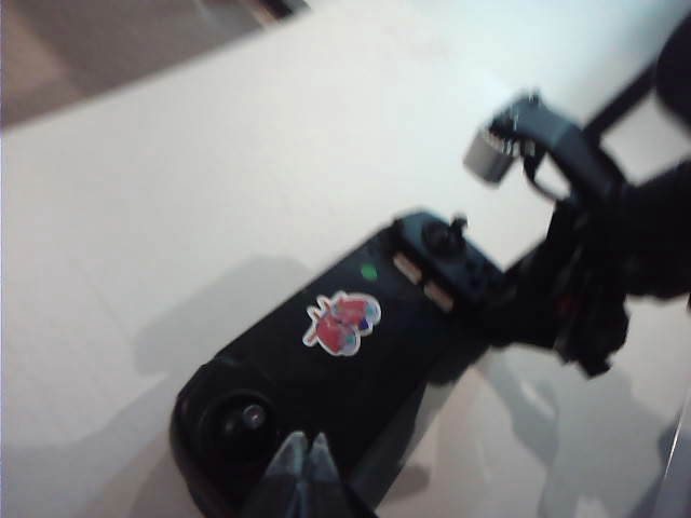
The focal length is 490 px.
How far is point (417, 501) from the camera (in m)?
0.255
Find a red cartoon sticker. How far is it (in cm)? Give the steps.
Location: (347, 317)
Edge pixels: (312, 319), (372, 328)
Size in pixels = √((372 - 312)² + (328 - 319)²) = 61 px
Physical size ≈ 3.3 cm
Depth = focal length · physical size / size in pixels = 490 · 3.3 / 61 = 26.5 cm
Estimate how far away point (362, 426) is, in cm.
22.9
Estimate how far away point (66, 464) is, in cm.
20.4
